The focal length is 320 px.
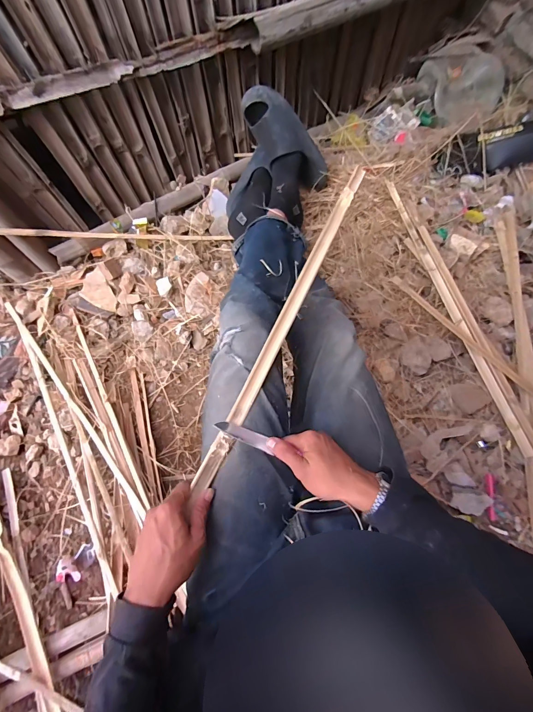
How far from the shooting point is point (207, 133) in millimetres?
831

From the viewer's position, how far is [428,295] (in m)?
0.841

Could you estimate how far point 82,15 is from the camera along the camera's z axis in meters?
0.553

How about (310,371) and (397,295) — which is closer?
(310,371)

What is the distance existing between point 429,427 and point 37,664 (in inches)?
36.79

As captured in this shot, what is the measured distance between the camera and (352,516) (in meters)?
0.425

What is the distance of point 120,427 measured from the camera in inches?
29.23

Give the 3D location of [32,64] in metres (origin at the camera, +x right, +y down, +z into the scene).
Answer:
(-0.416, -0.517, 0.565)

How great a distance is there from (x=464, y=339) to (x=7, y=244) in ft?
3.632

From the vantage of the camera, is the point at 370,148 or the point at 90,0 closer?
the point at 90,0

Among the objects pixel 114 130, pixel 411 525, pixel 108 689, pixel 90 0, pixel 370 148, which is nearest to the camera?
pixel 108 689

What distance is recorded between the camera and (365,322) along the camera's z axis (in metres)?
0.811

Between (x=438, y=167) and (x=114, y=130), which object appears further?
(x=438, y=167)

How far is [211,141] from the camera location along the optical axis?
857mm

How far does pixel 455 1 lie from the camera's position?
3.130 feet

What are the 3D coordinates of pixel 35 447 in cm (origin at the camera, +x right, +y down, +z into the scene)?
(-55.1, 21.8, 75.7)

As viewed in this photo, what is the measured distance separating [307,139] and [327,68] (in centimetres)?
28.7

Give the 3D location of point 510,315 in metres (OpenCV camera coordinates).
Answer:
(0.596, -0.099, 0.777)

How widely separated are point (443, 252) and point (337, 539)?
791mm

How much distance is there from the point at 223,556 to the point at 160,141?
88.8cm

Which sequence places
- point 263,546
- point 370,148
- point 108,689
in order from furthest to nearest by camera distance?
point 370,148 > point 263,546 > point 108,689

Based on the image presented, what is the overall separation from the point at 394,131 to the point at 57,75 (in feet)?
2.946

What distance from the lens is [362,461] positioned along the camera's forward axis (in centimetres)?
46.8
